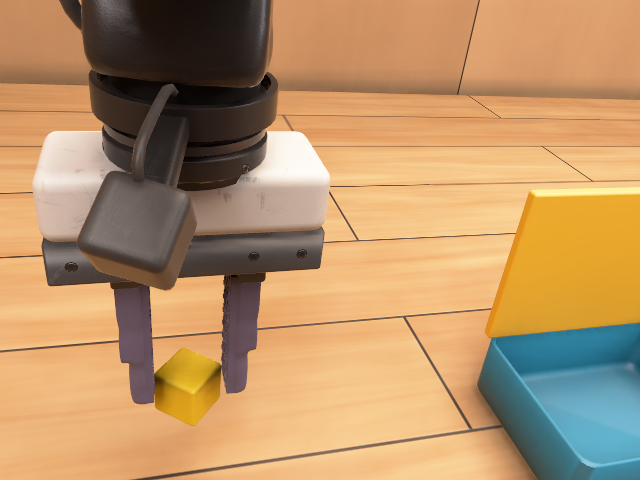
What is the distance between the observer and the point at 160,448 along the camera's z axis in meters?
0.350

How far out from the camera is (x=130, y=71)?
192 mm

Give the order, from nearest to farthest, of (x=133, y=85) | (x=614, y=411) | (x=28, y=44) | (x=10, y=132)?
1. (x=133, y=85)
2. (x=614, y=411)
3. (x=10, y=132)
4. (x=28, y=44)

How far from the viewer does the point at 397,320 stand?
0.480 meters

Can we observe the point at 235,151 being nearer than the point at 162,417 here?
Yes

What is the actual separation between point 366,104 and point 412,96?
0.113 m

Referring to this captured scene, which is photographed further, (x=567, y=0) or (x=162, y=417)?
(x=567, y=0)

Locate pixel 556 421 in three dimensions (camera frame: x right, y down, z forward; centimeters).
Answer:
(16.0, 12.3, 39.8)

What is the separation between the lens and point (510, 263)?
371mm

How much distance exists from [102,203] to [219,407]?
258 millimetres

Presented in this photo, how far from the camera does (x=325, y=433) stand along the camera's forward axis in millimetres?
372

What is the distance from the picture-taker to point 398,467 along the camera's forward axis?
0.356m

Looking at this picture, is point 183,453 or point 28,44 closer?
point 183,453

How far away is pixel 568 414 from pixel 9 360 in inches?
15.03

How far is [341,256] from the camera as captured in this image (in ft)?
1.820

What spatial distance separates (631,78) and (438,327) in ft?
3.209

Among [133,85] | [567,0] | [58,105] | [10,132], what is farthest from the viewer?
[567,0]

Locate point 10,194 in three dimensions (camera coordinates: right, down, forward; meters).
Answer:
(-0.308, -0.045, 0.588)

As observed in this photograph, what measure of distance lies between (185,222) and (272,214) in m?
0.082

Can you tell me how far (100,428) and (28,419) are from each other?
1.73 inches

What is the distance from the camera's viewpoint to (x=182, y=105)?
19.6 cm

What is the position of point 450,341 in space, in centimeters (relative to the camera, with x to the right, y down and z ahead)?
(10.3, 8.0, 46.4)

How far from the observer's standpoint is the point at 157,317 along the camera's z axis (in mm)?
451
